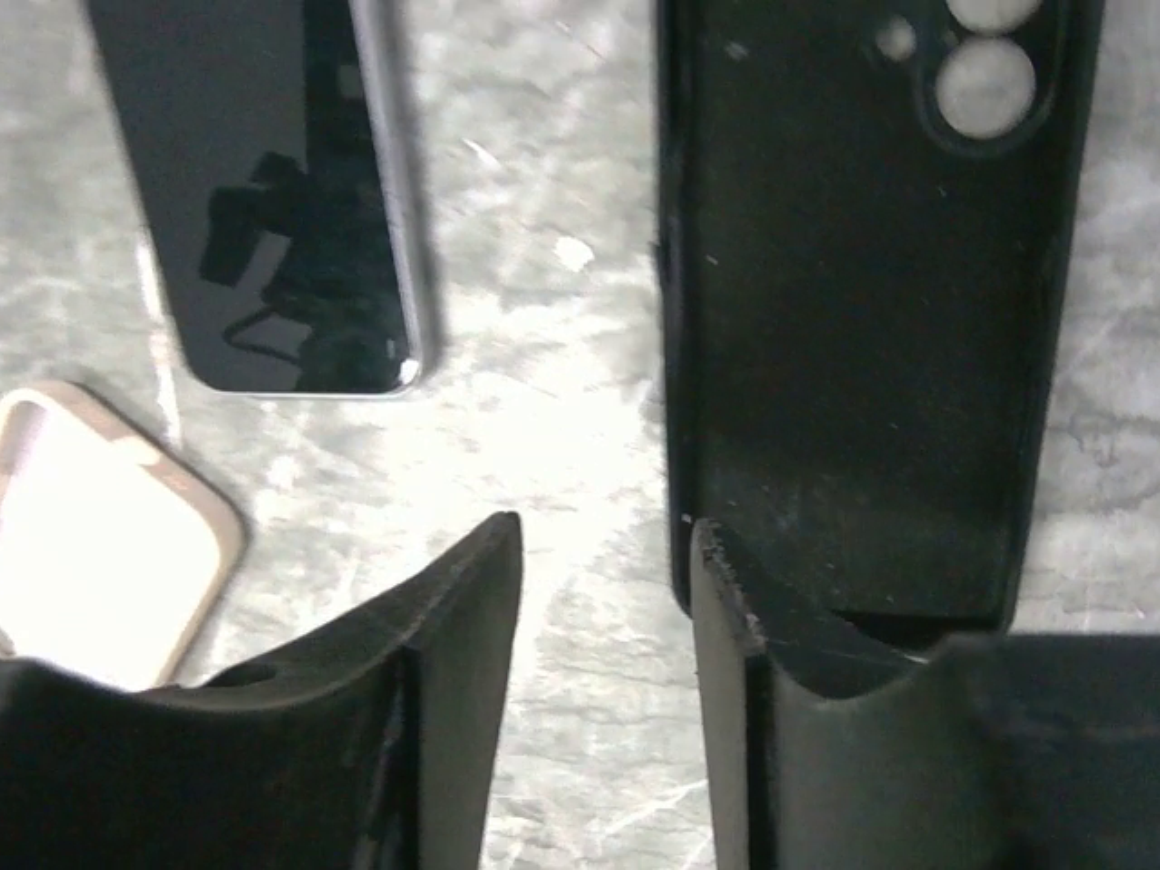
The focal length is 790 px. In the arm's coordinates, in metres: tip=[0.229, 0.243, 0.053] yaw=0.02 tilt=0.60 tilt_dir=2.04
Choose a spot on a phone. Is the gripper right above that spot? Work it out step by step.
Phone: at (299, 236)
Where the gripper would land: (660, 460)
Gap right in the image: about -0.084 m
Gap up in the image: about 0.050 m
Image right, in the arm's axes = (cos(yaw), sin(yaw)) = (cos(0.02), sin(0.02)) = (1.000, 0.020)
Image up, in the arm's axes = (-sin(yaw), cos(yaw)) = (-0.020, 1.000)
Move = gap right * image right + gap up * image up = -0.084 * (1.000, 0.020) + 0.050 * (-0.020, 1.000) = (-0.085, 0.048) m
Goal = tip + move = (0.229, 0.243) + (-0.085, 0.048) = (0.144, 0.291) m
Length of the move = sqrt((-0.085)^2 + 0.048^2) = 0.098 m
Lined up (within 0.02 m)? 0.098 >= 0.02, so no
